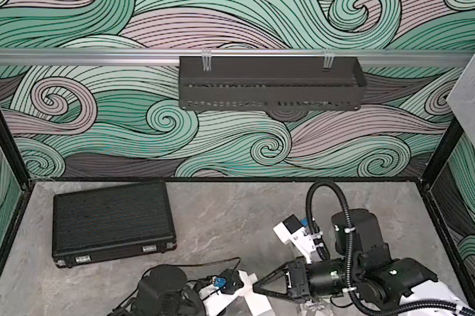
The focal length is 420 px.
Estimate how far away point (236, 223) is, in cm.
114.1
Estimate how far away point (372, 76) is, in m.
1.035
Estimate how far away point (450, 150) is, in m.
1.167
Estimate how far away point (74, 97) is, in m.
1.074
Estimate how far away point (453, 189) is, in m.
1.165
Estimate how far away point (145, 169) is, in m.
1.240
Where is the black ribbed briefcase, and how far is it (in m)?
(101, 224), 1.048 m
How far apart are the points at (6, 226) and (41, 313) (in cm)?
34.7
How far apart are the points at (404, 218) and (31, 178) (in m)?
1.077
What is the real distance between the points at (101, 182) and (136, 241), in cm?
30.3
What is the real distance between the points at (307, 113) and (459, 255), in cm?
55.3
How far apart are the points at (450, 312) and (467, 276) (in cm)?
68.0
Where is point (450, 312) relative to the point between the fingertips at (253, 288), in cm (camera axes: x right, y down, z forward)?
21.7, -0.9, -21.8
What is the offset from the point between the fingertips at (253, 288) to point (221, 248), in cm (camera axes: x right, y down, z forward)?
-4.3, -4.3, 34.9
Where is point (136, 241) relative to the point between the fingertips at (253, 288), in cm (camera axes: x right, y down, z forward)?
-25.1, -6.5, 28.3
